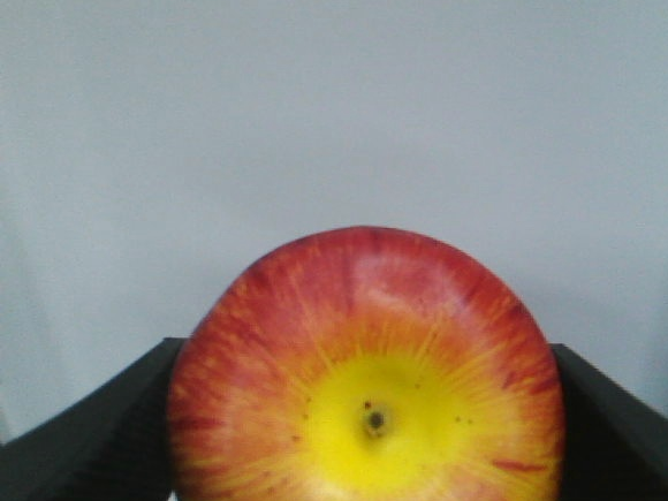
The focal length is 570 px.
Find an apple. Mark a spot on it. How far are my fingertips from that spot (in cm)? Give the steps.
Where the fingertips would meet: at (367, 381), depth: about 12.0 cm
Apple: at (367, 384), depth: about 9.1 cm
Forward = object depth - fingertip depth = 9.1 - 12.0 = -2.9 cm
Right of the fingertips: about 0.0 cm
Down from the fingertips: about -0.7 cm
Straight-line distance = sqrt(forward^2 + right^2 + down^2) = sqrt((-2.9)^2 + 0.0^2 + (-0.7)^2) = 3.0 cm
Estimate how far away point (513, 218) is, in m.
0.21
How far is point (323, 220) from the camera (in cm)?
21.5
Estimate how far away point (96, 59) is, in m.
0.20
